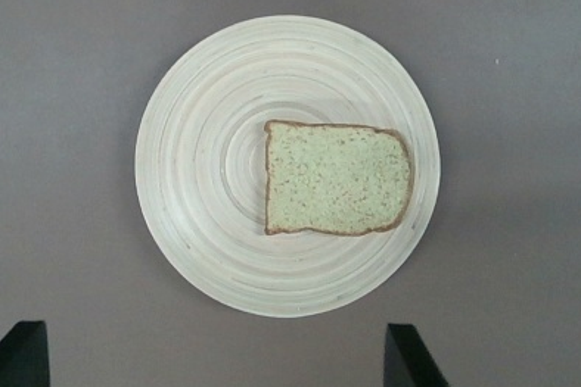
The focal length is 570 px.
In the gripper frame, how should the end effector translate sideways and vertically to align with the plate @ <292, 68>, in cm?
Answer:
5.0 centimeters to the right, then 10.0 centimeters up.
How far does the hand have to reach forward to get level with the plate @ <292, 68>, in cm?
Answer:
42.8 centimeters.
